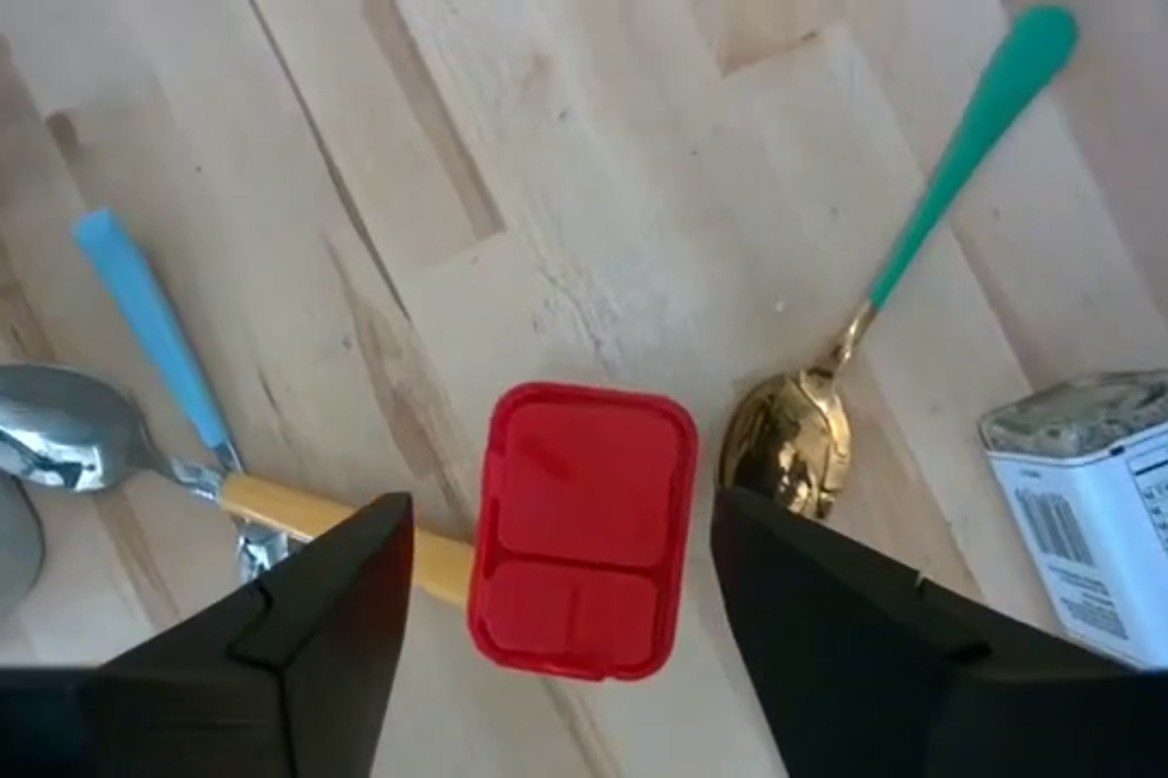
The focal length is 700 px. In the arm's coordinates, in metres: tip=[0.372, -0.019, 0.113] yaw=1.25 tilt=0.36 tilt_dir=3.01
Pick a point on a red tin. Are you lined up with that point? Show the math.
Red tin: at (585, 526)
Going straight down, the gripper lands at: (562, 481)
Offset right in the image ≈ 0.005 m
Offset up in the image ≈ -0.010 m
Image right, in the arm's axes = (cos(yaw), sin(yaw)) = (cos(1.25), sin(1.25)) = (0.315, 0.949)
Image up, in the arm's axes = (-sin(yaw), cos(yaw)) = (-0.949, 0.315)
Move = offset right * image right + offset up * image up = 0.005 * (0.315, 0.949) + (-0.010) * (-0.949, 0.315) = (0.011, 0.002) m
New position = tip + move = (0.372, -0.019) + (0.011, 0.002) = (0.383, -0.017) m
Length of the move = sqrt(0.011^2 + 0.002^2) = 0.011 m
Lined up (within 0.02 m)? 0.011 < 0.02, so yes
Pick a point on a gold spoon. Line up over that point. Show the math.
Gold spoon: at (788, 441)
Going straight down, the gripper lands at: (562, 481)
Offset right in the image ≈ 0.069 m
Offset up in the image ≈ 0.005 m
Image right, in the arm's axes = (cos(yaw), sin(yaw)) = (cos(1.25), sin(1.25)) = (0.315, 0.949)
Image up, in the arm's axes = (-sin(yaw), cos(yaw)) = (-0.949, 0.315)
Move = offset right * image right + offset up * image up = 0.069 * (0.315, 0.949) + 0.005 * (-0.949, 0.315) = (0.017, 0.067) m
New position = tip + move = (0.372, -0.019) + (0.017, 0.067) = (0.389, 0.048) m
Length of the move = sqrt(0.017^2 + 0.067^2) = 0.069 m
Lined up to begin with (within 0.02 m)? 0.069 >= 0.02, so no
